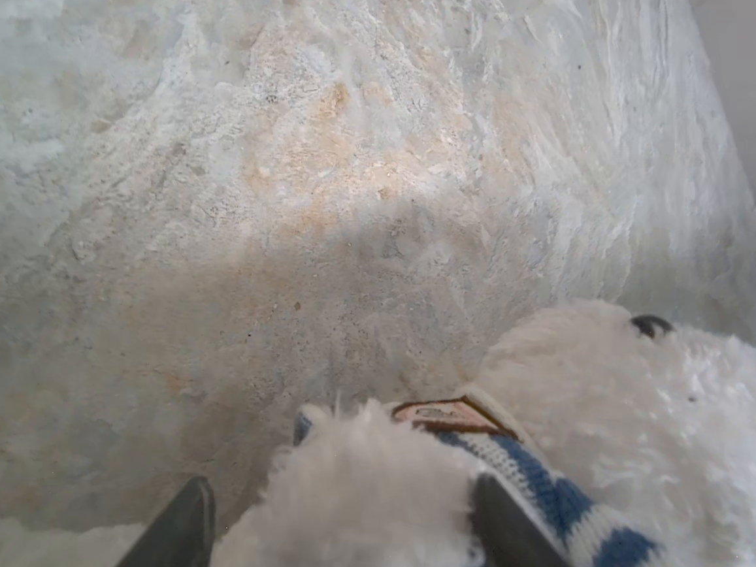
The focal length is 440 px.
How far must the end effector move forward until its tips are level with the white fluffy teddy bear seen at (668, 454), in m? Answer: About 0.018m
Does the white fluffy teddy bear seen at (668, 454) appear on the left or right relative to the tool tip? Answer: Right
